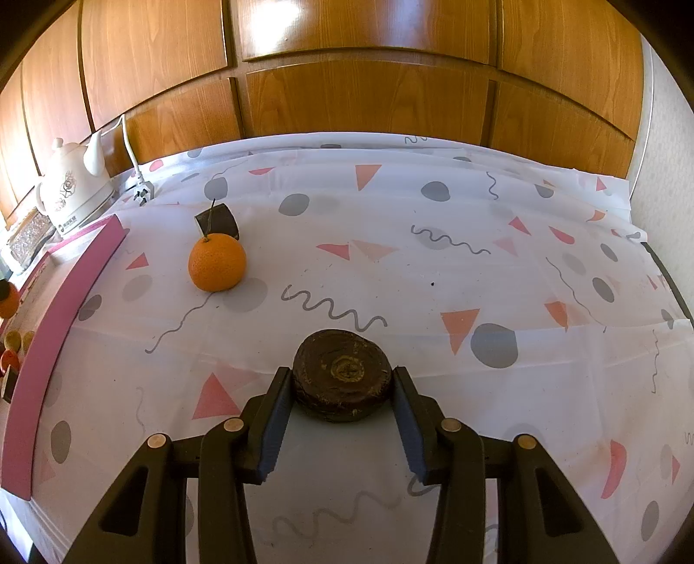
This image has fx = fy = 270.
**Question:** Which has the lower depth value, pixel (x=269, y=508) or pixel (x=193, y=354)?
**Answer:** pixel (x=269, y=508)

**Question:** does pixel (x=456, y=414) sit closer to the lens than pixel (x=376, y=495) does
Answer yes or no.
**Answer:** No

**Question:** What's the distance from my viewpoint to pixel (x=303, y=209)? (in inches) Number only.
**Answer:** 9.0

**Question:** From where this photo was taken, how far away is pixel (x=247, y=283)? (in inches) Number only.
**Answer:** 6.7

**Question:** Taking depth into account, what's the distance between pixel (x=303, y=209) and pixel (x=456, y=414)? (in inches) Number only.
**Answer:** 7.9

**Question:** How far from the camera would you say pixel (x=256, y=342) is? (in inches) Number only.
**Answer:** 5.4

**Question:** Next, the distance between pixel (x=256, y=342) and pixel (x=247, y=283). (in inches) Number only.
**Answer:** 1.9

